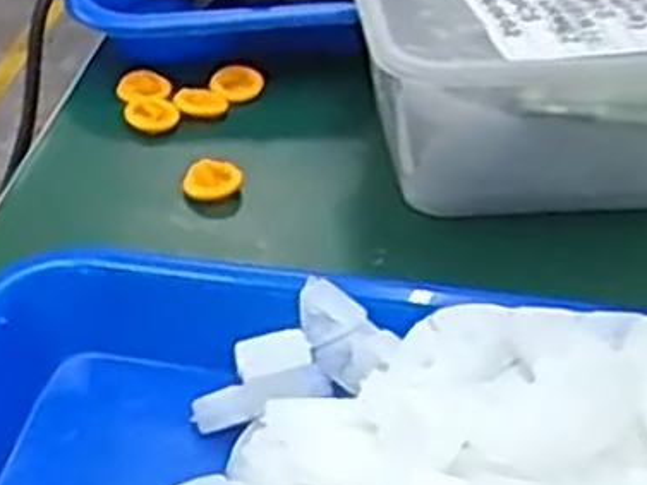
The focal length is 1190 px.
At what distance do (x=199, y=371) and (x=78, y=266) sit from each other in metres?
0.044

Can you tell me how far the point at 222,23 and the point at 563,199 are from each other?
5.67 inches

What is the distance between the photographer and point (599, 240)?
0.406 m

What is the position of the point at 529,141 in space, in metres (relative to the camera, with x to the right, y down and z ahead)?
(0.064, -0.031, 0.377)

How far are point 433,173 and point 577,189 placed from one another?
0.048 m

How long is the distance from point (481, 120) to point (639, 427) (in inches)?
5.96

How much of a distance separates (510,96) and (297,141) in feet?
0.308

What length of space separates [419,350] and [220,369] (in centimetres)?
7.0

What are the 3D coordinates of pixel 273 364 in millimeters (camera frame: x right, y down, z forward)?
(-13, 31, 303)

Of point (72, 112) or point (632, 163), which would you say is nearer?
point (632, 163)

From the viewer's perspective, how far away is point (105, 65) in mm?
463

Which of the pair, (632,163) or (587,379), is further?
(632,163)

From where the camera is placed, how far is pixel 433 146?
37.8 cm

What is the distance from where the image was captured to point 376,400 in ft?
0.876

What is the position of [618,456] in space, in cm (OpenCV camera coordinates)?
(5.8, 4.2, 23.5)

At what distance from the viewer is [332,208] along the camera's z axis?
416 millimetres

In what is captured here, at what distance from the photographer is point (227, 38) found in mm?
454

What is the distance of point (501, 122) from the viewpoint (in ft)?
1.217

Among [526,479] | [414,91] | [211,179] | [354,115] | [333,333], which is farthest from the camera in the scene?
[354,115]

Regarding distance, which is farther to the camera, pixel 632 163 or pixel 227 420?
pixel 632 163

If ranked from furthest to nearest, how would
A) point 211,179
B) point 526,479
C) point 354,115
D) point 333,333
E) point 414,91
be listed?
point 354,115, point 211,179, point 414,91, point 333,333, point 526,479

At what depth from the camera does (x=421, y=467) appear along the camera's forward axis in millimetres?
241

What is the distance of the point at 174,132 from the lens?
42.7 centimetres
